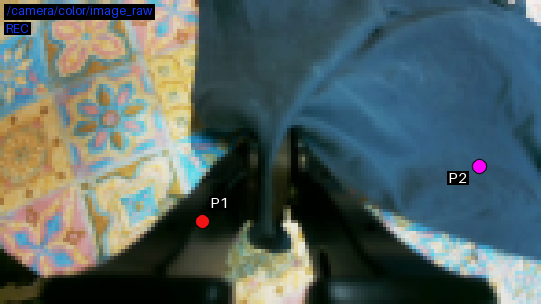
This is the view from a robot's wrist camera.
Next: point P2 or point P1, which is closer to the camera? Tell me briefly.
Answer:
Looks like point P1.
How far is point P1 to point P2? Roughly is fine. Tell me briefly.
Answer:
I'd say 0.28 meters.
